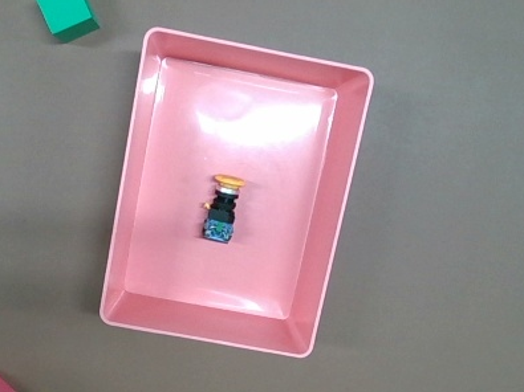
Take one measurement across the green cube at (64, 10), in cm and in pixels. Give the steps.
True size ≈ 5.2 cm
Opposite edges: (45, 20), (87, 0)
Size in the image = √((87 − 45)² + (20 − 0)²) = 47 px
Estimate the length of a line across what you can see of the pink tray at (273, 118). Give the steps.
True size ≈ 24.9 cm
Opposite edges: (122, 173), (342, 217)
Size in the image = √((342 − 122)² + (217 − 173)²) = 224 px
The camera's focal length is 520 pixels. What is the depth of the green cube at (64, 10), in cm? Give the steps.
Depth = focal length × true size / size in the image = 520 × 5.2 / 47 = 57.5 cm
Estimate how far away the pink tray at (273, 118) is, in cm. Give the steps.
Depth = focal length × true size / size in the image = 520 × 24.9 / 224 = 57.8 cm
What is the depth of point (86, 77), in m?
0.63
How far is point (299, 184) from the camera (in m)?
0.65
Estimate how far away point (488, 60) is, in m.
0.62
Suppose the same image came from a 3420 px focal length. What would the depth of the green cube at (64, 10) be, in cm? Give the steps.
Depth = focal length × true size / size in the image = 3420 × 5.2 / 47 = 378.4 cm
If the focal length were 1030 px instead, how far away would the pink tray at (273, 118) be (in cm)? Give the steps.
Depth = focal length × true size / size in the image = 1030 × 24.9 / 224 = 114.5 cm
